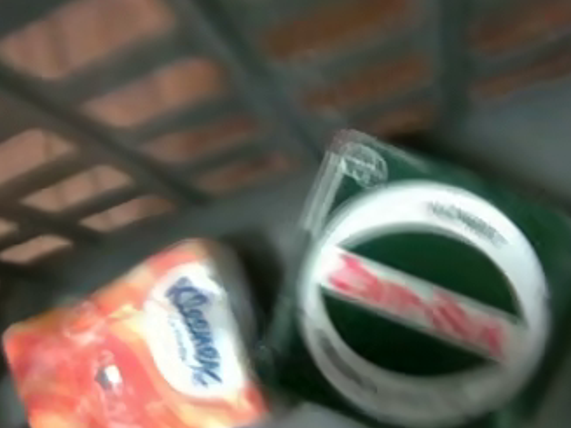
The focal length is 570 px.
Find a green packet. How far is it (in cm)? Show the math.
Position in the image: (442, 282)
Edge pixels: (302, 250), (562, 356)
Span in the image = √((562 − 302)² + (356 − 250)²) = 281 px
Real span ≈ 6.6 cm
Depth = focal length × real span / span in the image = 570 × 6.6 / 281 = 13.4 cm
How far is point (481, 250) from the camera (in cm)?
13.0
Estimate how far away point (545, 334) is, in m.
0.128
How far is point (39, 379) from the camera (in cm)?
16.5
